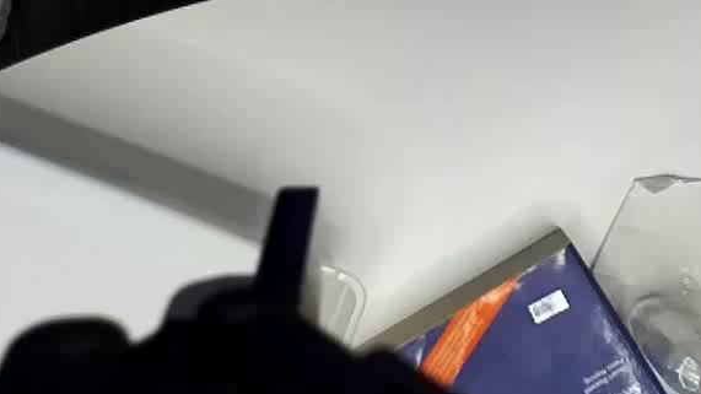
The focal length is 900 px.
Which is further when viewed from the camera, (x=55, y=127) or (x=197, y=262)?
(x=55, y=127)

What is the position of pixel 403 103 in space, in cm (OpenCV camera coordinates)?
(3.9, -6.9, 65.8)

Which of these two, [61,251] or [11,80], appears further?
[11,80]

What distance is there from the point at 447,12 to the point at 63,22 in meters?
0.967

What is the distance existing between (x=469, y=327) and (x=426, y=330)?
0.031 metres

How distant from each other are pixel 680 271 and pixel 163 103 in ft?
1.322

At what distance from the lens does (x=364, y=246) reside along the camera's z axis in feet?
2.231

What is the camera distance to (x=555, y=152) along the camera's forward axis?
0.659 metres

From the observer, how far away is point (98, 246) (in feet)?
1.863

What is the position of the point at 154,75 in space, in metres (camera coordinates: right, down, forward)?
(-0.144, -0.090, 0.664)

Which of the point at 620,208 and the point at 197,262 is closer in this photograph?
the point at 197,262

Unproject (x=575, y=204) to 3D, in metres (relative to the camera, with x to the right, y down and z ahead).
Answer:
(0.167, 0.005, 0.666)

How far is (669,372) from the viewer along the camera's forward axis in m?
0.625

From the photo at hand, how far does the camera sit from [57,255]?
570mm

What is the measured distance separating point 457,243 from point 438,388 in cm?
58.6

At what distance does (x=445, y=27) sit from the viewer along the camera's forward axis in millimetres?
645

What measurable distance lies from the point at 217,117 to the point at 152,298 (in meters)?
0.157

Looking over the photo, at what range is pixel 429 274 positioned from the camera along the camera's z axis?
0.682 m

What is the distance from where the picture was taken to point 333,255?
0.683 metres

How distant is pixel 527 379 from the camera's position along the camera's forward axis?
0.656 m

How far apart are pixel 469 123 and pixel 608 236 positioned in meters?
0.133
